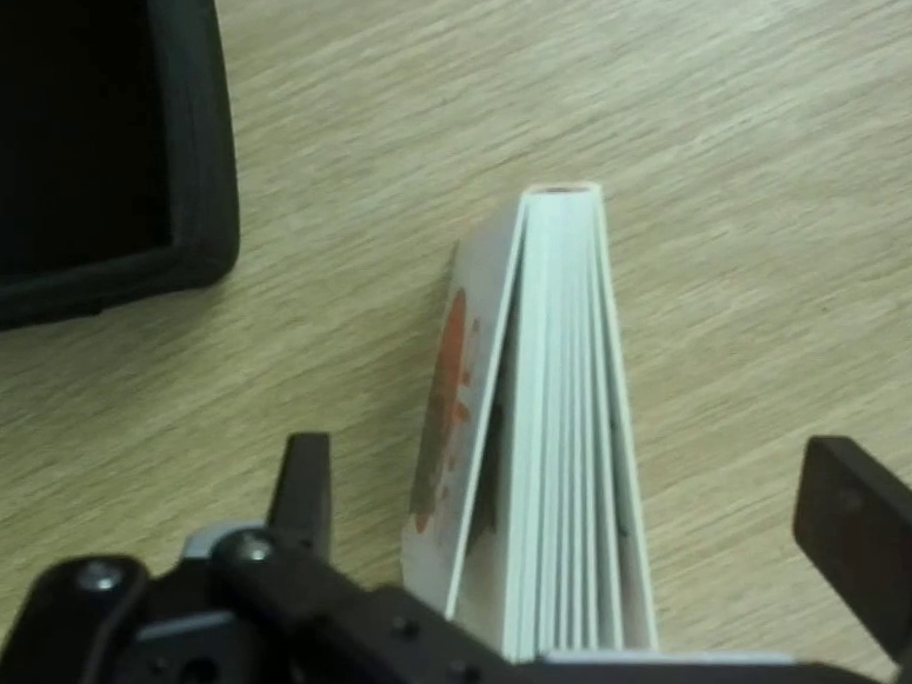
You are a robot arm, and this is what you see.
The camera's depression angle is 84°.
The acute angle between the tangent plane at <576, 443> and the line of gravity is 86°.
